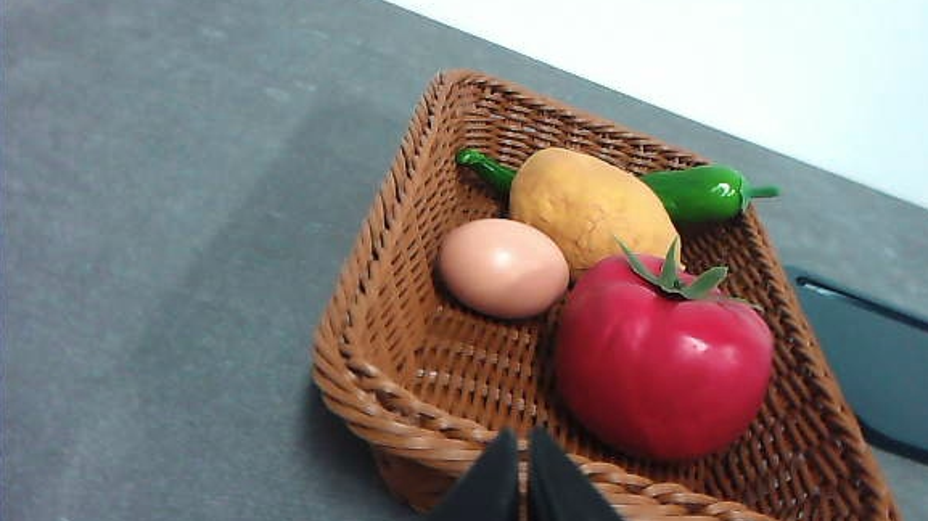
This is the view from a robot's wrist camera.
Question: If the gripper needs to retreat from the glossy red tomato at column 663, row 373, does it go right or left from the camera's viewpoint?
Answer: left

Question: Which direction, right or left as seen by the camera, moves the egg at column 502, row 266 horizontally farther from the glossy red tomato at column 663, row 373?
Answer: left

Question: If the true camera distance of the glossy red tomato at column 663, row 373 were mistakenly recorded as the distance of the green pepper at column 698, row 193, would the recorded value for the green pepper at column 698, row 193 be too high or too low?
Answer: too low

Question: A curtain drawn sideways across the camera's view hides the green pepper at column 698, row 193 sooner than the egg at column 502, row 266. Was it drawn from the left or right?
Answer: right

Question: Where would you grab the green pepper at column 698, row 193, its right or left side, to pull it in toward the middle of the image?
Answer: left

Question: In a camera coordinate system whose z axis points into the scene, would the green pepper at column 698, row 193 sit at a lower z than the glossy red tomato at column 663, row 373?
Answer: no

